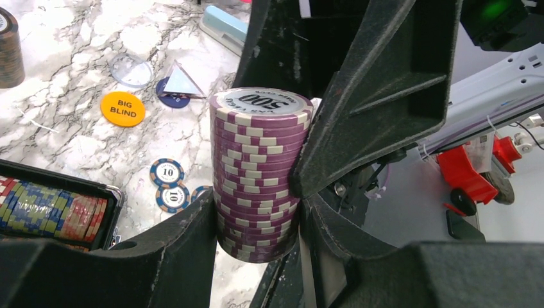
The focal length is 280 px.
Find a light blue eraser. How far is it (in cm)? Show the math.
Location: (224, 27)
Edges: (218, 41), (231, 15)
Apparent span = √((231 - 218)² + (41 - 15)²) = 29 px
True span ≈ 4.8 cm
Distance from the camera = focal length · true span / apparent span = 280 · 4.8 / 29 = 46.3 cm
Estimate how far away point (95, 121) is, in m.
0.315
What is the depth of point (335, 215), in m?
0.101
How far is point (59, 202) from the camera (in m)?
0.227
